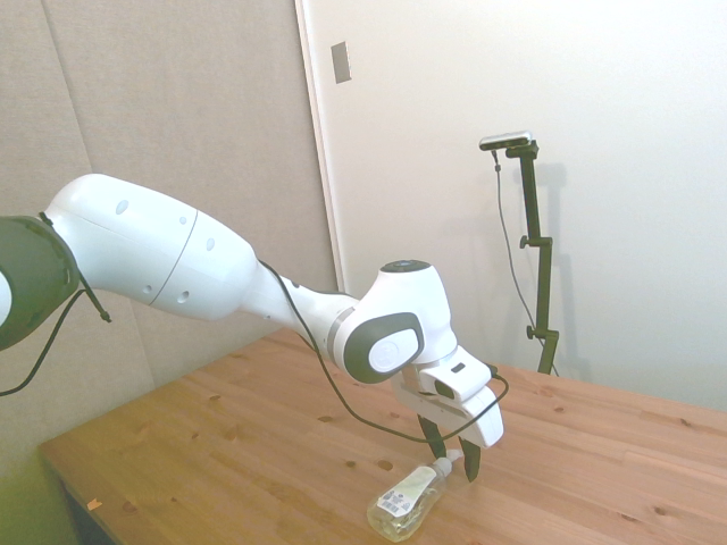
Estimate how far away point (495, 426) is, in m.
0.582
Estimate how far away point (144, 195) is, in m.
0.419
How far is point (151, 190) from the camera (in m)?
0.435
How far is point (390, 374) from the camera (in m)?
0.547
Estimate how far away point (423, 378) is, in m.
0.602
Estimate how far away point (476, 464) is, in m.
0.651
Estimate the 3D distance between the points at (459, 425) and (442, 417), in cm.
3.4
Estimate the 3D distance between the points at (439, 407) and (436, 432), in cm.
9.2
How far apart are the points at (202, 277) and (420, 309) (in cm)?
27.2
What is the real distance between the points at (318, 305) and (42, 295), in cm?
34.1
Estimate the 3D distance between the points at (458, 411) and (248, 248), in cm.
35.7
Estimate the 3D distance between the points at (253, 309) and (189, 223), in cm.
17.4
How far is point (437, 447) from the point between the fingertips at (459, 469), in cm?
4.4
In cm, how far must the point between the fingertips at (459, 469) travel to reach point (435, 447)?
4.7
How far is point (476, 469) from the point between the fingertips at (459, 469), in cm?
5.1
